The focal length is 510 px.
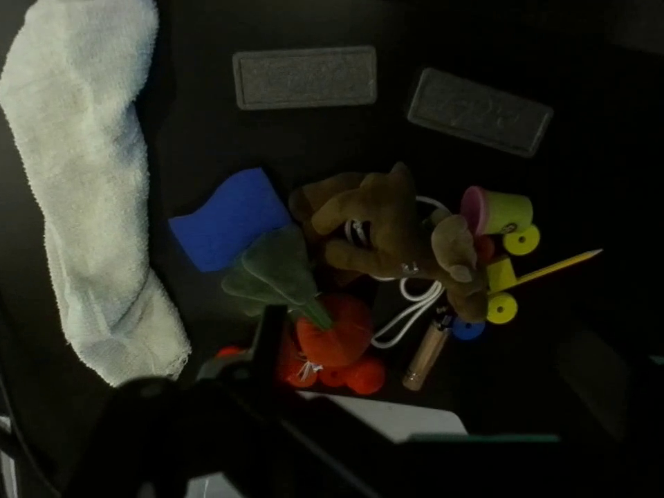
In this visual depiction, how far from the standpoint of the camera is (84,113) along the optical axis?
45.6cm

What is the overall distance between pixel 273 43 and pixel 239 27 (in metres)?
0.032

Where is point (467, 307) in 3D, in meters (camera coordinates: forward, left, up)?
(0.508, -0.136, -0.059)

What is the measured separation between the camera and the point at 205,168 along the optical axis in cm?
49.9

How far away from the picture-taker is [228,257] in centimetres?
52.4

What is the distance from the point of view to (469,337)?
0.568 m

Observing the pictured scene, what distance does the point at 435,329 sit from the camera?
556 millimetres

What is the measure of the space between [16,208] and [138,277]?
14.3 centimetres

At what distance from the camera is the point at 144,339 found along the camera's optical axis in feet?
1.857

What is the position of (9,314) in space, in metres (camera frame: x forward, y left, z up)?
(0.571, 0.364, -0.074)

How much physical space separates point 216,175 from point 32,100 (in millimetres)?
172

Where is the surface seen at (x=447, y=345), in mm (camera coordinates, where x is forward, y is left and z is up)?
(577, -131, -110)

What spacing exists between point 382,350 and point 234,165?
0.263 m

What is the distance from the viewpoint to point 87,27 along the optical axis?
0.421m

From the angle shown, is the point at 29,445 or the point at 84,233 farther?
the point at 29,445

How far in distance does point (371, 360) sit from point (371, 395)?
0.067 metres

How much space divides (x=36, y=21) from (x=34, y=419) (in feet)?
1.531

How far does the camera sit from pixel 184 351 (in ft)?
1.887

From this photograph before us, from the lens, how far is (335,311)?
50.9 cm

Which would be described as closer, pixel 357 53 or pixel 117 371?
pixel 357 53
